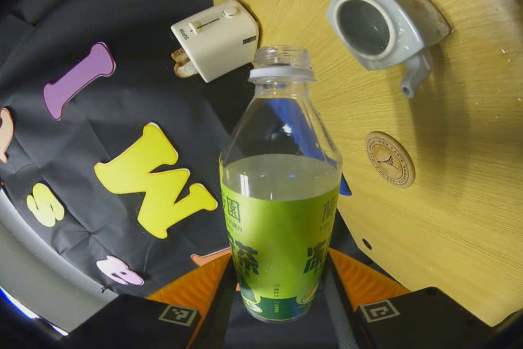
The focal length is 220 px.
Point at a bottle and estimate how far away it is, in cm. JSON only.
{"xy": [280, 160], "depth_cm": 8.3}
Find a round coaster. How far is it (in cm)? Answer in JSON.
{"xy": [394, 158], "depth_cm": 26.8}
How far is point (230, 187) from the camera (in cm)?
8.9
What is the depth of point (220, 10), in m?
0.276
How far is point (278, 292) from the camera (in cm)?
10.0
